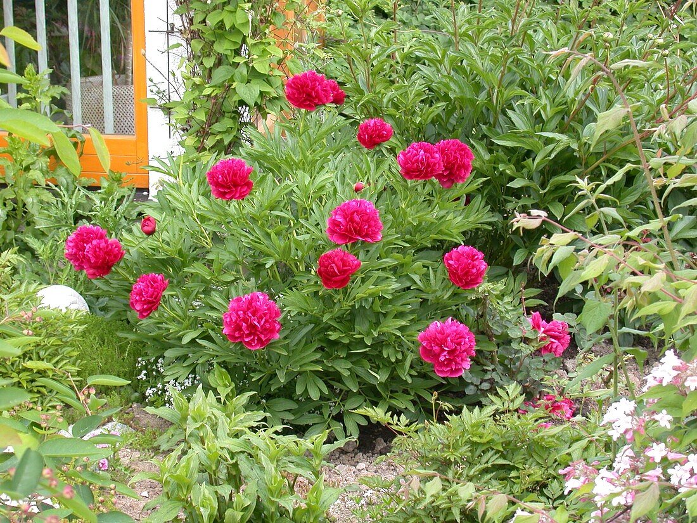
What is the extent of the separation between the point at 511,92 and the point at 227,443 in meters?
2.22

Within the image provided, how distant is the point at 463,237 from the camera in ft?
10.8

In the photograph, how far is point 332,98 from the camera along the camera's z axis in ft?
10.5

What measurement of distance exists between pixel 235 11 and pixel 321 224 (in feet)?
6.29

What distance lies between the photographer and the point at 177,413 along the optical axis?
7.29 feet

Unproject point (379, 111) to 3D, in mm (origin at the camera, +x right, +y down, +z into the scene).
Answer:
(160, -761, 3787)

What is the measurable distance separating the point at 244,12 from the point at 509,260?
1977 mm

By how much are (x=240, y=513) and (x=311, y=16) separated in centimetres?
376

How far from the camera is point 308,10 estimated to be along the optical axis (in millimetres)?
5445

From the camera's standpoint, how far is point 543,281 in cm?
411

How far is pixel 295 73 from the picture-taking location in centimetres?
437

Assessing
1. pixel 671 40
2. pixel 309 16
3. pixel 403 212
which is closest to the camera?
pixel 403 212

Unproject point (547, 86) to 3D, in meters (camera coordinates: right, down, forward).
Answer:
(0.97, -0.85, 3.63)

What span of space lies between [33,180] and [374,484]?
10.5ft

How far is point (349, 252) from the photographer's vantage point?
2.72 metres

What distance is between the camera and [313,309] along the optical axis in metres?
2.72

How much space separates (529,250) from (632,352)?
1.70m

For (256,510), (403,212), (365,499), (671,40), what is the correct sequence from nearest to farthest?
(256,510) < (365,499) < (403,212) < (671,40)

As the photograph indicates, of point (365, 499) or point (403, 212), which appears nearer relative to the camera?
point (365, 499)

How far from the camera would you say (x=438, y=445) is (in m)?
2.18

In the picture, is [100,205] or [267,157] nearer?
[267,157]

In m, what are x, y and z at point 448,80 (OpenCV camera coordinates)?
(0.48, -0.88, 3.61)
